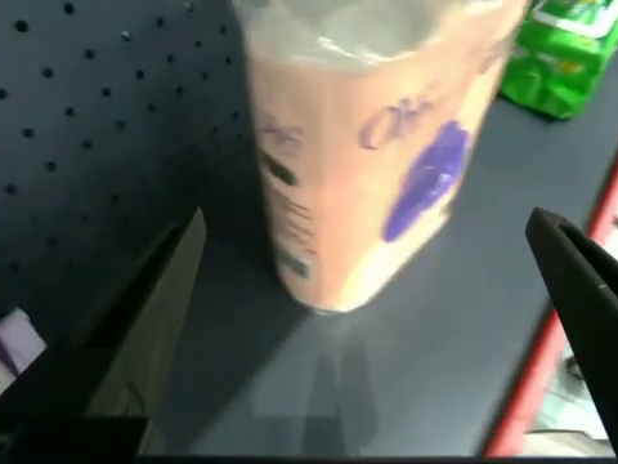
Give the 3D distance separating point (413, 253) and point (478, 226).
=> 6.9 centimetres
what depth is point (478, 226) at
=> 34.1 centimetres
What's the z-distance of point (173, 45) from the camera?
=> 30.2 centimetres
I'm wondering how far point (259, 71) is from point (262, 222).
=> 20.2 centimetres
Depth estimate for point (612, 342), please.
=> 7.8 centimetres
